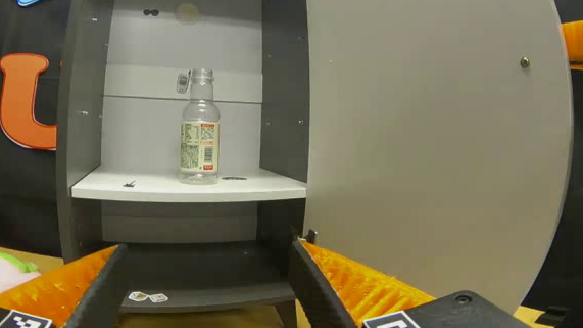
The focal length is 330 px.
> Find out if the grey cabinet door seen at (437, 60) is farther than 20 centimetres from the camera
yes
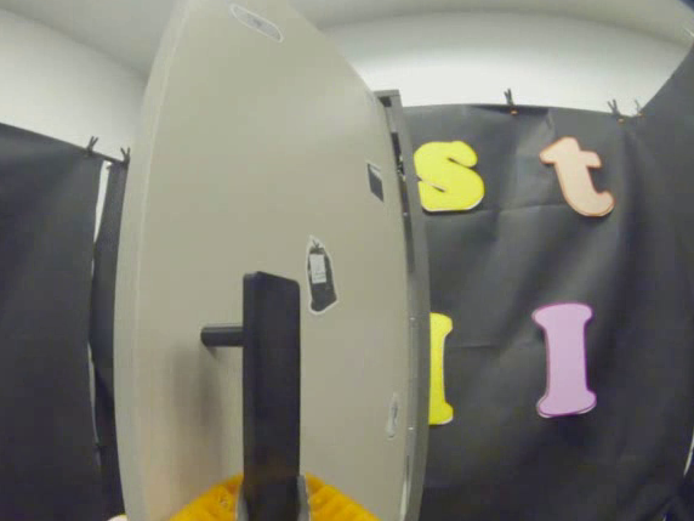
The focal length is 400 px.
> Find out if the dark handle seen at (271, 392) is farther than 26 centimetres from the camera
no
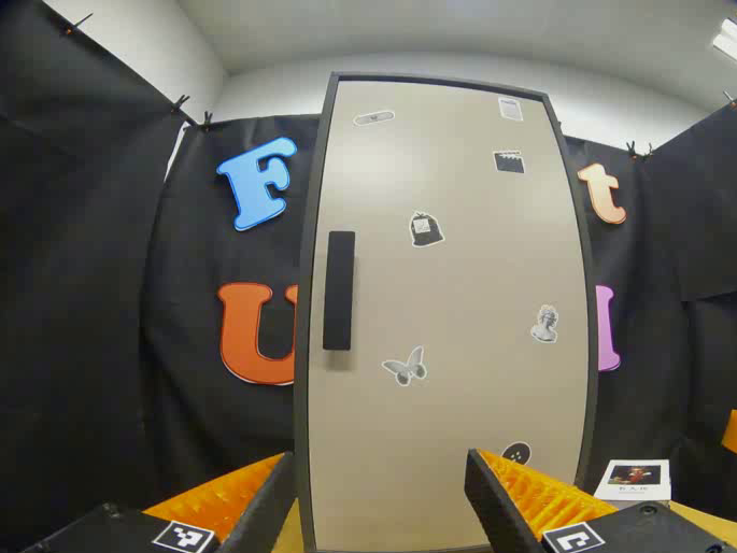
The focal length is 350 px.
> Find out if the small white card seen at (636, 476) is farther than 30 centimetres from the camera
yes
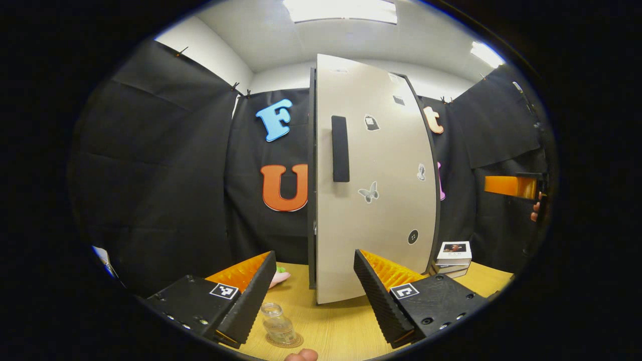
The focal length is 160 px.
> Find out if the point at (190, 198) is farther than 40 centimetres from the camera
yes
